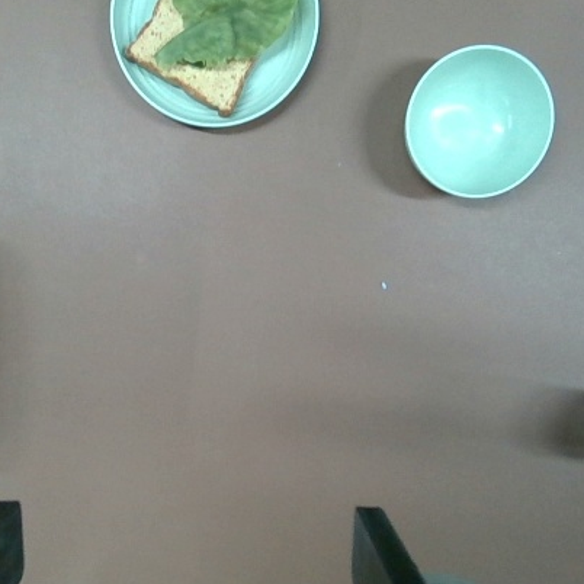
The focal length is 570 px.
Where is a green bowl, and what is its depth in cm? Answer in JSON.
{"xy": [483, 108], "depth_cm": 54.4}
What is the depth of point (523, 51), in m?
0.551
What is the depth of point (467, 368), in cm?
60.2
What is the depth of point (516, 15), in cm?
54.6
